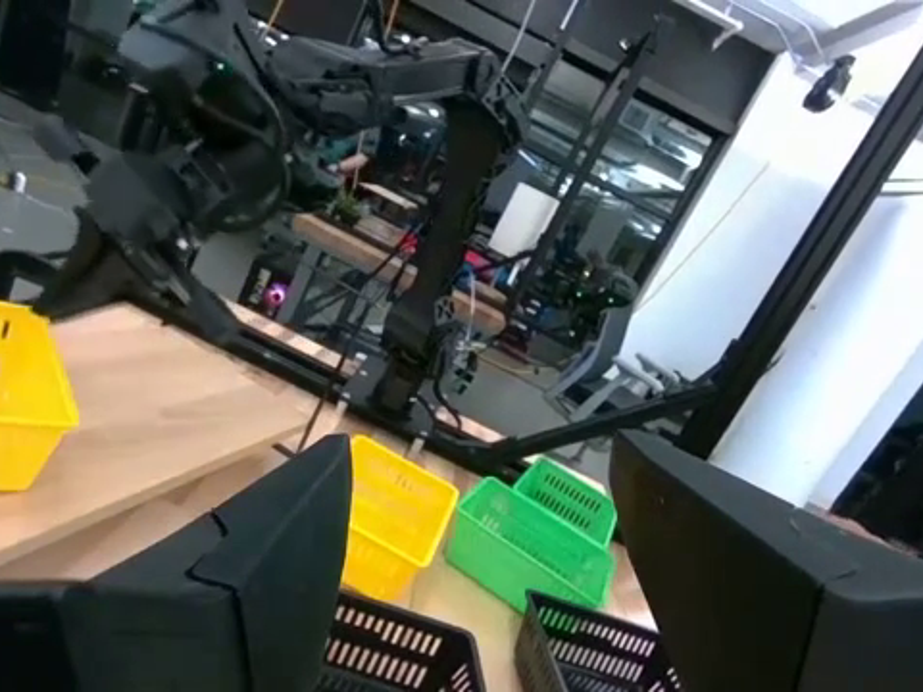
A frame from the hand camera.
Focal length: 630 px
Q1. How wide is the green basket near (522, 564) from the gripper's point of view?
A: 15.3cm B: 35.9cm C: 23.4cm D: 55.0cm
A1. A

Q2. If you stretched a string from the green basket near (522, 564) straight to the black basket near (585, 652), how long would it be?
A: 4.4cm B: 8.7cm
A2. B

